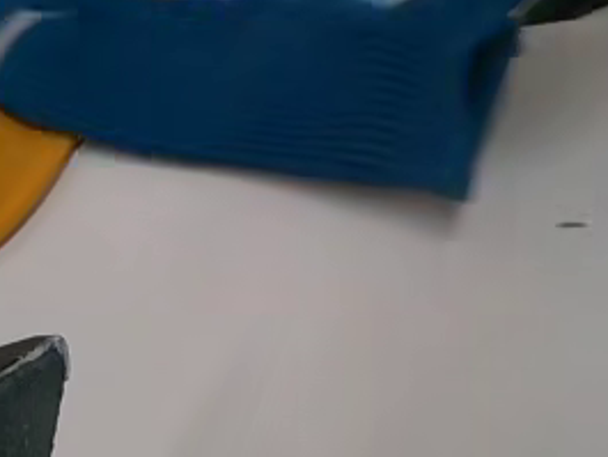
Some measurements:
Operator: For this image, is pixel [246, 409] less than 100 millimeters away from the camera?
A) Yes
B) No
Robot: B)
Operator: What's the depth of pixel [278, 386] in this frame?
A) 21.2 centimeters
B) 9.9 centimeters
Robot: A)
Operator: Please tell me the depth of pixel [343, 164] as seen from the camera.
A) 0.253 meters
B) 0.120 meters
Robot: A)
